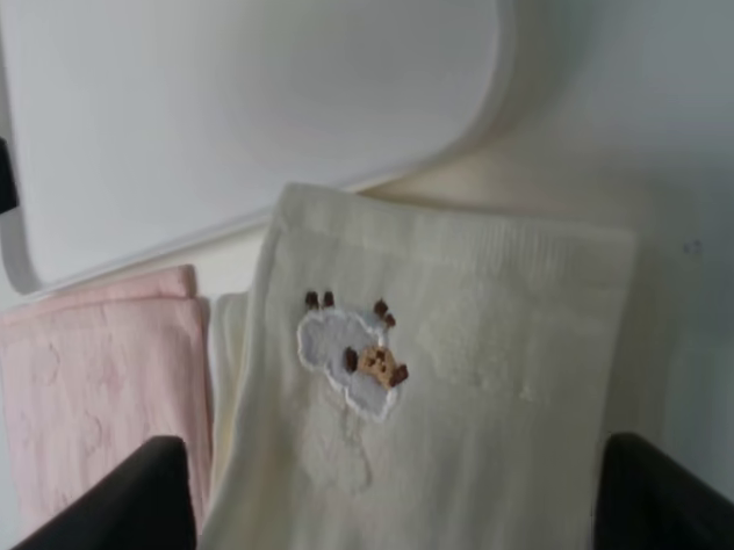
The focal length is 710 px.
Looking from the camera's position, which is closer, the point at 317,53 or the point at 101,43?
the point at 317,53

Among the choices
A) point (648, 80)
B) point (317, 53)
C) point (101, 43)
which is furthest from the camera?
point (101, 43)

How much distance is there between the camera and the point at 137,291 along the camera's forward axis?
0.346 metres

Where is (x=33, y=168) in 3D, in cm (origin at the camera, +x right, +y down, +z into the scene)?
(-19.2, -6.1, 41.3)

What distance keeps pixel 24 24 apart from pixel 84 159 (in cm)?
9.3

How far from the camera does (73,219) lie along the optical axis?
15.35 inches

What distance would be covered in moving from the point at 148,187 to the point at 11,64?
0.495 ft

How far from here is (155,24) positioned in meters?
0.321

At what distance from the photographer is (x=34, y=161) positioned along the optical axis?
0.411 meters

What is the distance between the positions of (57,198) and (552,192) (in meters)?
0.301

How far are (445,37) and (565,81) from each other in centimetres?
4.4

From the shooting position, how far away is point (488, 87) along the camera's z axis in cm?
21.1

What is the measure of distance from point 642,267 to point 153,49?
240mm

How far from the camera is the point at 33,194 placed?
1.368 feet

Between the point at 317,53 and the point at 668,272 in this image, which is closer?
the point at 668,272

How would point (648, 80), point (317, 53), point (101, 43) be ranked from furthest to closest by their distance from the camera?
point (101, 43)
point (317, 53)
point (648, 80)

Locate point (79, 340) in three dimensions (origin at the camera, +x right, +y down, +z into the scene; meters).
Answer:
(-0.155, 0.035, 0.386)

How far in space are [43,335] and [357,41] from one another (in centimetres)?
28.7

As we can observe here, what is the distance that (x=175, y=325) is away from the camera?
324 mm

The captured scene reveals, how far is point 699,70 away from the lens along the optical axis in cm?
17.1

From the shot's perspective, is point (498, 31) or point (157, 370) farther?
point (157, 370)

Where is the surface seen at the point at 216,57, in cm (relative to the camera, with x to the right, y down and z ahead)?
(-6.2, -9.0, 29.5)

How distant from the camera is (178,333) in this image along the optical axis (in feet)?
1.061
